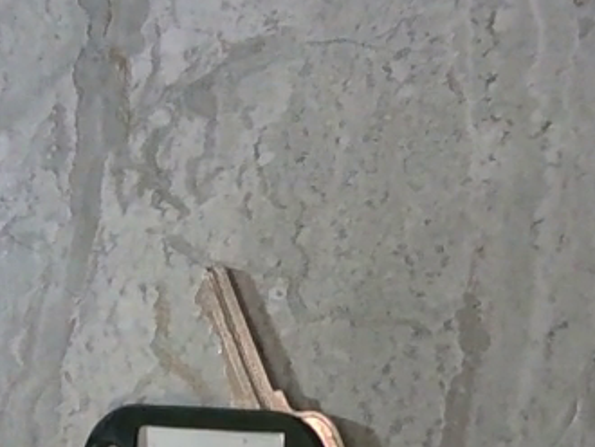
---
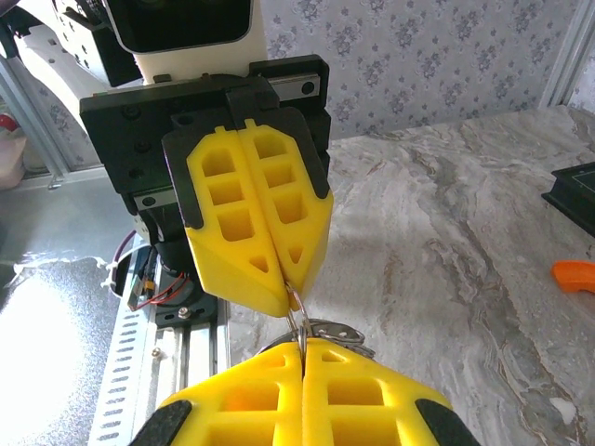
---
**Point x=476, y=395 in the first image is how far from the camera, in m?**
0.115 metres.

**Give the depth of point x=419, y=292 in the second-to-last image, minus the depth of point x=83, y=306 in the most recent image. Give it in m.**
-0.318 metres.

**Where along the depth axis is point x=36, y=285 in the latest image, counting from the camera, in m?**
0.473 metres.

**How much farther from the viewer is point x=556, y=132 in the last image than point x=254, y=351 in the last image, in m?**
0.281 metres.

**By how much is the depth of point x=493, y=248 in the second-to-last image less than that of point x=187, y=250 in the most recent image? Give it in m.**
0.299 metres.

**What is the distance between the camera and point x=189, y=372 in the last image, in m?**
0.370 metres.

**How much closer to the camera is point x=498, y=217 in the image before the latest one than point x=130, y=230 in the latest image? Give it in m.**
0.417 metres.

